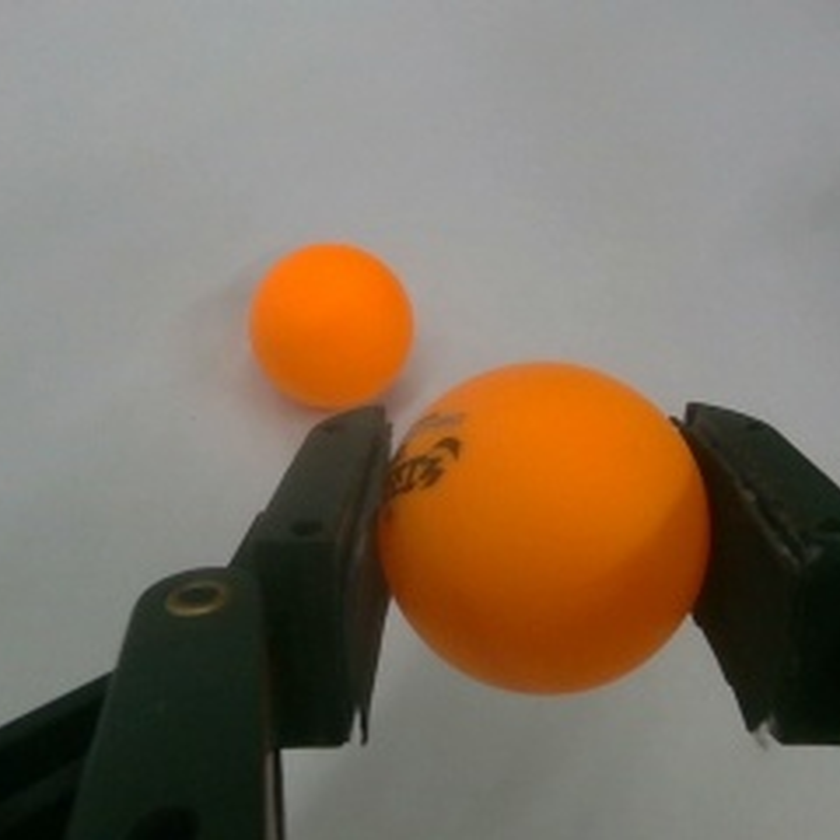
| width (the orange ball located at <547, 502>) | 3 cm |
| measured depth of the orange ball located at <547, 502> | 7 cm |
